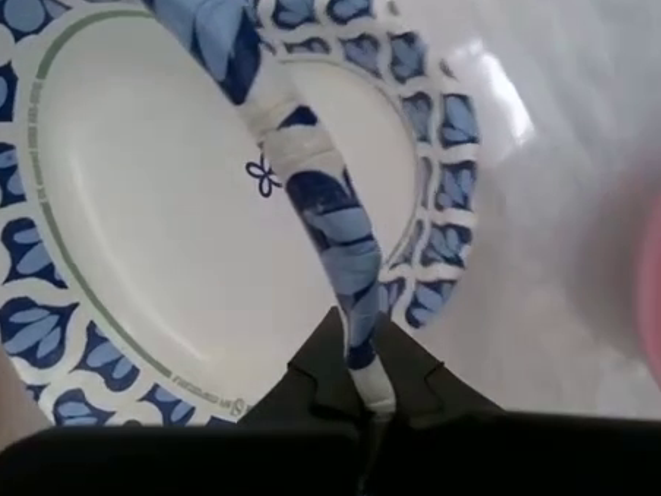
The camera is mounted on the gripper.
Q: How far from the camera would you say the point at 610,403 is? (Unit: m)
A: Approximately 0.239 meters.
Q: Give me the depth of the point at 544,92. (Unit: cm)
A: That's 24.5 centimeters.
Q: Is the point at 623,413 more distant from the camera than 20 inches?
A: No
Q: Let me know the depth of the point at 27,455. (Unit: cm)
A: 3.3 centimeters from the camera.
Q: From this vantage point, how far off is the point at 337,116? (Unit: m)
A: 0.240 meters, roughly.
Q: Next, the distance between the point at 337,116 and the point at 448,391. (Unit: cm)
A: About 19.3 centimeters, straight-line.
